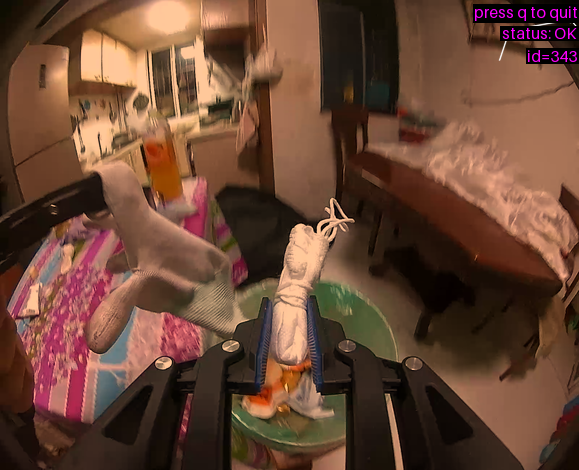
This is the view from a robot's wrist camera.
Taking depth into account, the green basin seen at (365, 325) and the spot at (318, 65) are 159.4cm apart.
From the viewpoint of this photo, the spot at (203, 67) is 239.5cm away.
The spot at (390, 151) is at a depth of 92.7cm.
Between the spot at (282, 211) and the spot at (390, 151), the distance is 85.6cm.
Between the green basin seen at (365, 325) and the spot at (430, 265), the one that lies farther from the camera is the spot at (430, 265).
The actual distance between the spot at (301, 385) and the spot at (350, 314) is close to 14.7cm.
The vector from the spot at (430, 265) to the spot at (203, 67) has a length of 379.7cm.
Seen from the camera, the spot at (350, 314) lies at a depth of 32.6cm.
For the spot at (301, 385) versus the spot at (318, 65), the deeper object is the spot at (318, 65).
